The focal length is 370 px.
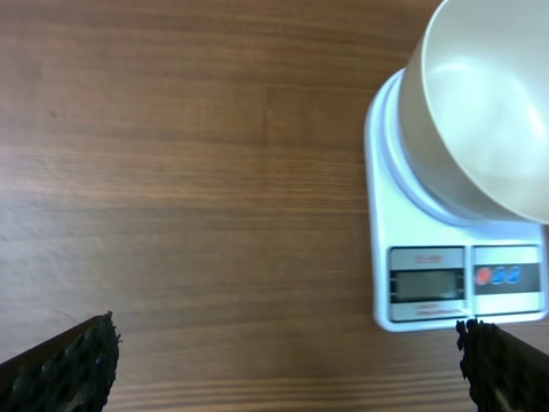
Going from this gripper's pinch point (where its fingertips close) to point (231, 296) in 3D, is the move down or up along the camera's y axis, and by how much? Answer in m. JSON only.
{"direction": "down", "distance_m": 0.030}

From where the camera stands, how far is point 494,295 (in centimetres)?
28.0

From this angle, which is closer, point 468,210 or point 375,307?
point 468,210

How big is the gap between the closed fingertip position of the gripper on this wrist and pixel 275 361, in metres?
0.181

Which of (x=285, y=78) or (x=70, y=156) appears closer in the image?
(x=70, y=156)

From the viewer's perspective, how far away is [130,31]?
0.291 m

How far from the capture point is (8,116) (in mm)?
263

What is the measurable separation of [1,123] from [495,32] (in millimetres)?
355

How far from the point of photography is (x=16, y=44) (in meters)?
0.273

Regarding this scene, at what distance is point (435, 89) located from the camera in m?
0.277

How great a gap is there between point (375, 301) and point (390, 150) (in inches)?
4.40

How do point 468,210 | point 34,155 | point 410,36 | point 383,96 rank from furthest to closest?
1. point 410,36
2. point 383,96
3. point 34,155
4. point 468,210

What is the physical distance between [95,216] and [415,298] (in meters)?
0.234

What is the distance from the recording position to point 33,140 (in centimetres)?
26.2

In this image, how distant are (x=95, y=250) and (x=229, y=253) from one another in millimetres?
88

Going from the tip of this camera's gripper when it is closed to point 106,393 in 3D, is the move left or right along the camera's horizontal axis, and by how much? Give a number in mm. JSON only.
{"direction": "left", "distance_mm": 47}

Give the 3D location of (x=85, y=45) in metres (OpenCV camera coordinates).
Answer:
(-0.140, -0.119, 0.282)

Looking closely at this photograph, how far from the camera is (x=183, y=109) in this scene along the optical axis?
0.286m

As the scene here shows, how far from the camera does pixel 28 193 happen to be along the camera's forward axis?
0.835 ft

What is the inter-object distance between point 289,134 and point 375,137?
6.8 centimetres

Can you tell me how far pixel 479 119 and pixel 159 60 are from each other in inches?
10.10

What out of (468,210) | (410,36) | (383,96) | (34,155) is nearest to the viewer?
(468,210)

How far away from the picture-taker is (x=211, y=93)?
11.50 inches

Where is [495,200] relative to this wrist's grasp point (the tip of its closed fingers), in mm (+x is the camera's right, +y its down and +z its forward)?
(117, -37, 102)

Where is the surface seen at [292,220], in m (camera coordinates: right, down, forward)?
(0.014, 0.011, 0.283)

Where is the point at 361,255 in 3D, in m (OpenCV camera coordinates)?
(0.069, 0.039, 0.287)
